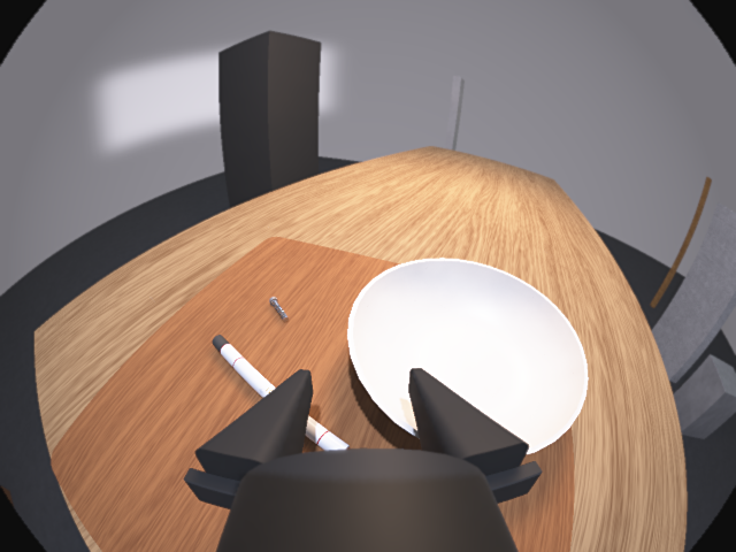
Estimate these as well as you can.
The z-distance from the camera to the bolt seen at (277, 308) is 21.4 centimetres.
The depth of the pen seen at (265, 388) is 14.7 centimetres.
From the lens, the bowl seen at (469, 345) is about 19.4 centimetres away.
